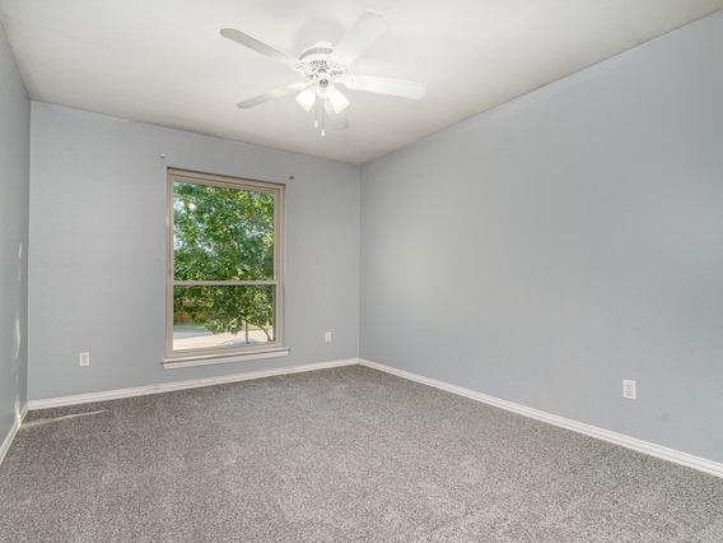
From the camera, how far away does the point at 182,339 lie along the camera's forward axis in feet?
12.8

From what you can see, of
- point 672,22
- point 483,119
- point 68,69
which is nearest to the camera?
point 672,22

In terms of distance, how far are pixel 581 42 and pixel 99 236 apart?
388cm

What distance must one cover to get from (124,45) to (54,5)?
383mm

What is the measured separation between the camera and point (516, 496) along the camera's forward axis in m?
1.91

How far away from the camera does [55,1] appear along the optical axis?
6.76 feet

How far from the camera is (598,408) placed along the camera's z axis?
8.66 ft

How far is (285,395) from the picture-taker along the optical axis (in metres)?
3.55

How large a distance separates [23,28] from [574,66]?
3.39m

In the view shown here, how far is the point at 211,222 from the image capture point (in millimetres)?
4070

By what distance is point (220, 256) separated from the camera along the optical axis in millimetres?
4102

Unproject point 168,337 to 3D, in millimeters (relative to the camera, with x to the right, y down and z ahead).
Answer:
(-1835, 622, 3800)

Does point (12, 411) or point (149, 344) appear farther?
point (149, 344)

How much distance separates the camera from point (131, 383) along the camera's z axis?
3557 mm

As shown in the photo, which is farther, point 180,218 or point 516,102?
point 180,218

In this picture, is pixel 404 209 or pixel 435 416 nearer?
pixel 435 416

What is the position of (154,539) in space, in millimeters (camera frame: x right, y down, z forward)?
(-810, 1048, 1565)

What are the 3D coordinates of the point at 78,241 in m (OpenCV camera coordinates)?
(-2.39, -0.25, 3.36)

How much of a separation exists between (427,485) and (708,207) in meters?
2.11

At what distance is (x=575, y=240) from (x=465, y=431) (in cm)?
151

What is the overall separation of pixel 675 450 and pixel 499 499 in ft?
3.93

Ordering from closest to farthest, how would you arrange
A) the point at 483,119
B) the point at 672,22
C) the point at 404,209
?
1. the point at 672,22
2. the point at 483,119
3. the point at 404,209

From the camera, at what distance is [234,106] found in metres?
3.32
